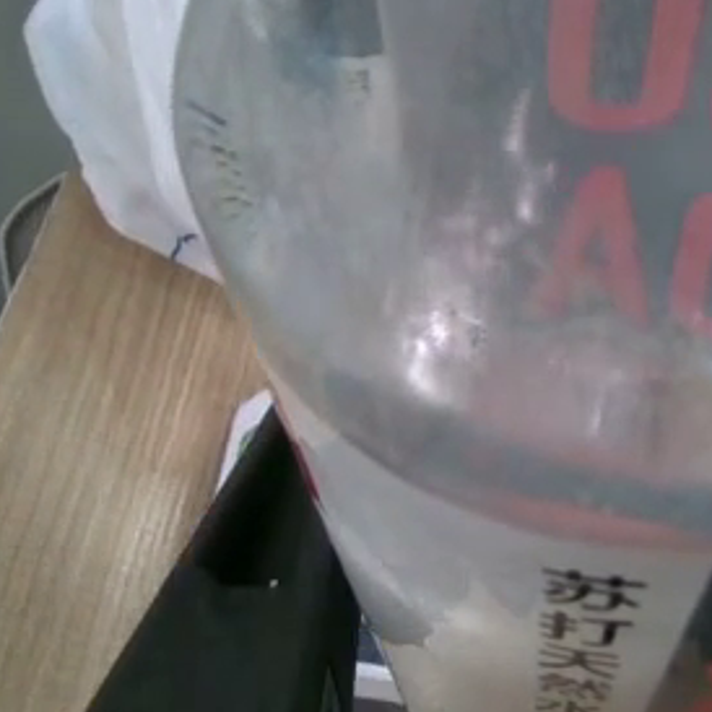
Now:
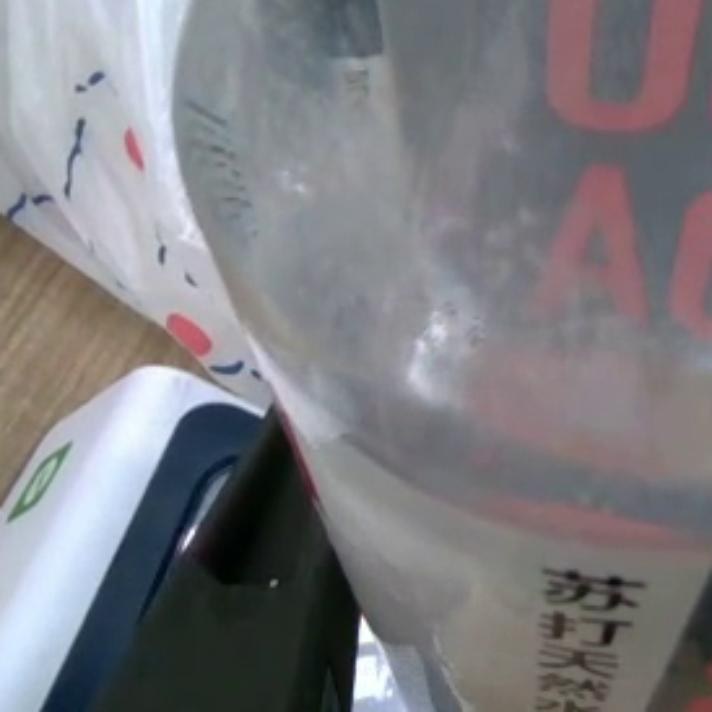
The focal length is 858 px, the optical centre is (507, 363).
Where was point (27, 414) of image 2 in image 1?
[218, 399]
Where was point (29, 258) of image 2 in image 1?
[189, 284]
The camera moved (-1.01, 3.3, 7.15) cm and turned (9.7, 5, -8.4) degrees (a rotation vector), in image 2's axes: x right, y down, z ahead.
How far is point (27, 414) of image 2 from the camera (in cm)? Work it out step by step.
In image 1: (218, 399)
Lens distortion: small
With the camera's turn undone = (218, 399) rotated by (-9.7, -5, 8.4) degrees = (113, 499)
Parallax in x = 113 - 27 = 86 px
Pixels from centre = 113 - 507 = -394 px
Depth = (focal length × move right - pixels from centre × move ahead) / parallax = (858 × (-1.01) - (-394) × 7.15) / 86 = (-866.58 - (-2817.1)) / 86 = 1950.52 / 86 = 22.7 cm
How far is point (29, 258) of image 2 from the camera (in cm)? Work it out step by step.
In image 1: (189, 284)
Lens distortion: small
With the camera's turn undone = (189, 284) rotated by (-9.7, -5, 8.4) degrees = (108, 376)
Parallax in y = 376 - 258 = 118 px
Pixels from centre = 376 - 363 = 13 px
Depth = (focal length × move down - pixels from centre × move ahead) / parallax = (858 × 3.3 - 13 × 7.15) / 118 = (2831.4 - 92.95) / 118 = 2738.45 / 118 = 23.2 cm
